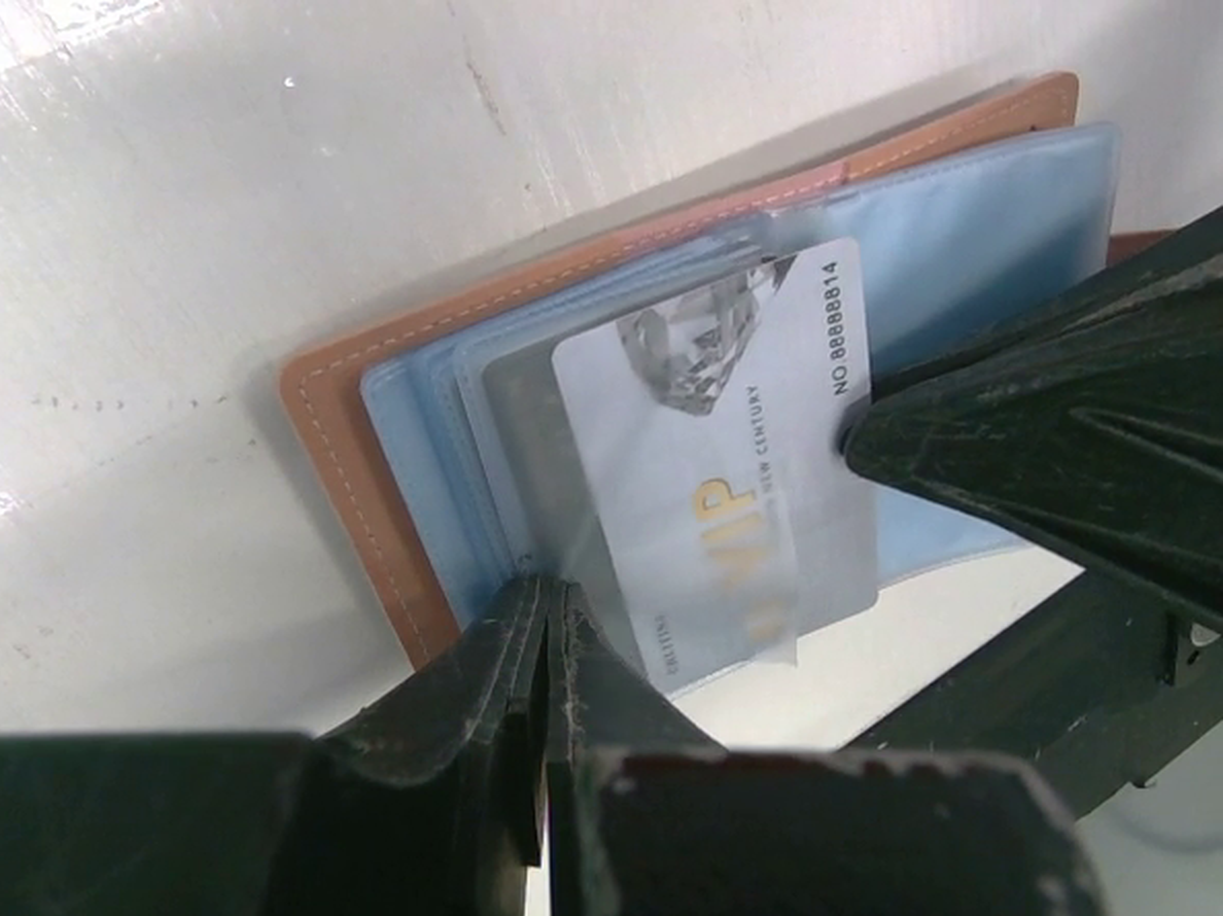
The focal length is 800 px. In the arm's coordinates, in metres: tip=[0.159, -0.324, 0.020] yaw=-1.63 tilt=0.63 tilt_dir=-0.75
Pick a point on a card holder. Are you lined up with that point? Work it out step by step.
Card holder: pixel (320, 381)
Spot straight below the gripper: (529, 558)
Offset right in the image ≈ -0.035 m
Offset up in the image ≈ 0.041 m
Image right, in the arm's axes = (cos(yaw), sin(yaw)) = (cos(-1.63), sin(-1.63)) = (-0.059, -0.998)
Image up, in the arm's axes = (-sin(yaw), cos(yaw)) = (0.998, -0.059)
Move = offset right × image right + offset up × image up = -0.035 × (-0.059, -0.998) + 0.041 × (0.998, -0.059) = (0.043, 0.033) m
New position = tip + move = (0.159, -0.324) + (0.043, 0.033) = (0.202, -0.291) m
Length of the move = √(0.043² + 0.033²) = 0.054 m
Lined up (within 0.02 m)? 0.054 ≥ 0.02, so no
